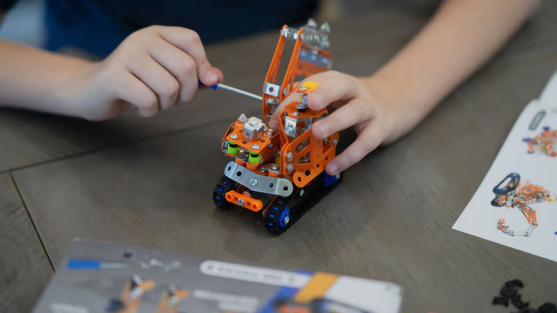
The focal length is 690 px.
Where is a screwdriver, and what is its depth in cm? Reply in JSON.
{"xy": [233, 89], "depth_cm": 50.4}
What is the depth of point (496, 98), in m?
0.580
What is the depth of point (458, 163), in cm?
51.3
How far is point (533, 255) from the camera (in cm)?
44.2
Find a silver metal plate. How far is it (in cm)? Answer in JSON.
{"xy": [261, 180], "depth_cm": 44.0}
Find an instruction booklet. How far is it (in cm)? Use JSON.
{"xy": [200, 285], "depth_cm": 39.3}
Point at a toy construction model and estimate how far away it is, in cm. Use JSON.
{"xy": [286, 150], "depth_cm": 42.9}
